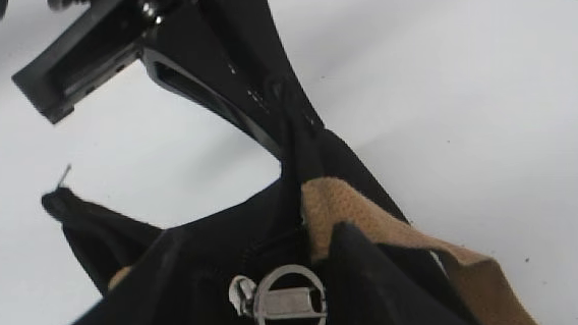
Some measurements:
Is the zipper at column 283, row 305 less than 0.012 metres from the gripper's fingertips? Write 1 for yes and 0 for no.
0
